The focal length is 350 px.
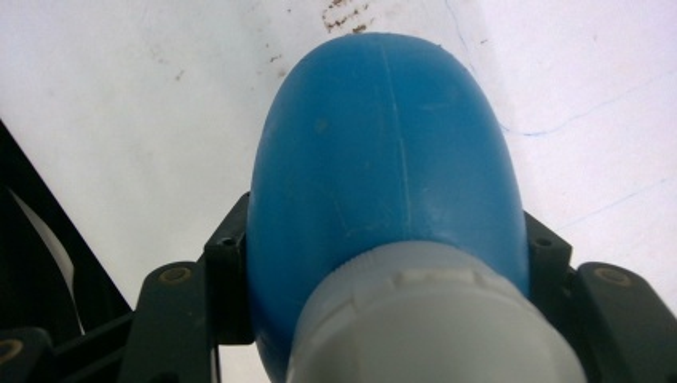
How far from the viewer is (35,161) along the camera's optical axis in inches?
9.38

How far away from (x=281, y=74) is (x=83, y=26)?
130mm

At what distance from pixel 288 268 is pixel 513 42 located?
23.2 cm

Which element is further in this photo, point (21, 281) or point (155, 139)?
point (21, 281)

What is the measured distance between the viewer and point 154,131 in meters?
0.236

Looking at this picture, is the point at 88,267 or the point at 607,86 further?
the point at 88,267

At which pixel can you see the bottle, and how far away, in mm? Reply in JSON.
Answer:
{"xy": [384, 160], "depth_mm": 70}

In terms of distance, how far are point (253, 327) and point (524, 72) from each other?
0.238m

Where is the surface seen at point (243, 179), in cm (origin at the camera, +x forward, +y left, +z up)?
(24.4, 6.6, 0.8)

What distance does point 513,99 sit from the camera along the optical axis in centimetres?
23.6

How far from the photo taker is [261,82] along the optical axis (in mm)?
230

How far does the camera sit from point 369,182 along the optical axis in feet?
0.228

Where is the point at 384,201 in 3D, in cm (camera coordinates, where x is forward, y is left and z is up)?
(6.8, -0.9, -0.2)

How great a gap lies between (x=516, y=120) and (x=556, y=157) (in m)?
0.041

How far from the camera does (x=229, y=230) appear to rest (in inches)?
3.46

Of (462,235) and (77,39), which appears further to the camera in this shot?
(77,39)

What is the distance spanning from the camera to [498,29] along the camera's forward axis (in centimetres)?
22.6

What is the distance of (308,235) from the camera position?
7.0 cm

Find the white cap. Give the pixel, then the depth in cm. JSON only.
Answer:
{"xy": [431, 327], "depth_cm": 4.7}
